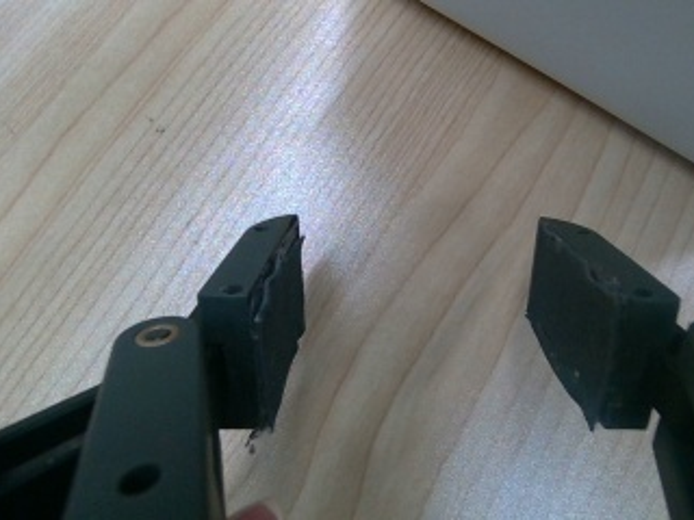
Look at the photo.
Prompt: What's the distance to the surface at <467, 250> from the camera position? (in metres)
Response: About 0.125 metres.

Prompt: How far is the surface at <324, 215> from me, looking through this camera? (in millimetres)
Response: About 127 millimetres.

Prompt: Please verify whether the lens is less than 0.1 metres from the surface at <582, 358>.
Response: Yes.

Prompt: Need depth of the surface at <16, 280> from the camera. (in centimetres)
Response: About 12.5 centimetres.

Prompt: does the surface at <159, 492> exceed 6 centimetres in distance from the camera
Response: No.

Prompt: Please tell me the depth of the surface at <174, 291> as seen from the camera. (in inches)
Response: About 4.9 inches.

